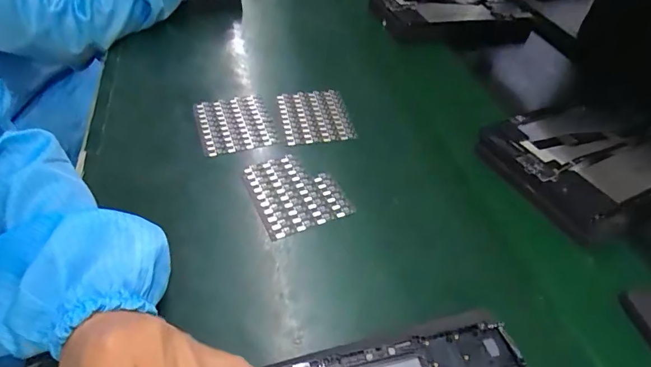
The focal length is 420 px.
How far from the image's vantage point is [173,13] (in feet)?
2.21

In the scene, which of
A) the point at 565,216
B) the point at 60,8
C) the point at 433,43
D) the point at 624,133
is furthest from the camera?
the point at 433,43

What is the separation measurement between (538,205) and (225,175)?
305 millimetres

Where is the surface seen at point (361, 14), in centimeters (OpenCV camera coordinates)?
(5.9, -27.7, 69.5)

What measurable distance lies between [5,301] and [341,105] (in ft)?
1.20

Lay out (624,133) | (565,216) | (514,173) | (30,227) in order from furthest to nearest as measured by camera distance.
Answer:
1. (624,133)
2. (514,173)
3. (565,216)
4. (30,227)

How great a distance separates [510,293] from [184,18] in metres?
0.62

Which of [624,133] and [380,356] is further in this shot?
[624,133]

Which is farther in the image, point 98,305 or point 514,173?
point 514,173

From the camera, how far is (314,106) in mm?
509

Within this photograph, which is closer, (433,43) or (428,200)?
(428,200)

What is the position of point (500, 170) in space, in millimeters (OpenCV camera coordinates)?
(182, -14, 442)

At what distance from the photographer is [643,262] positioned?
1.213 feet

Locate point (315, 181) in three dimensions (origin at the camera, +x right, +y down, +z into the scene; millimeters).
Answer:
(-10, -2, 420)

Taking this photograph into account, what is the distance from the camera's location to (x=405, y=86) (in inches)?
26.34

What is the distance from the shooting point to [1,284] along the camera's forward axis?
0.943 ft

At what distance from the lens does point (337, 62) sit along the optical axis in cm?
76.1

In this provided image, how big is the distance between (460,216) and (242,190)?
0.21 m

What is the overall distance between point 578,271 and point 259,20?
699mm

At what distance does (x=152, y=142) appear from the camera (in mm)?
501

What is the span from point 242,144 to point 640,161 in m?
0.43

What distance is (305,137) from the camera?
47.1 cm

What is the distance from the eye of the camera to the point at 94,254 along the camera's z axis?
28.1 centimetres
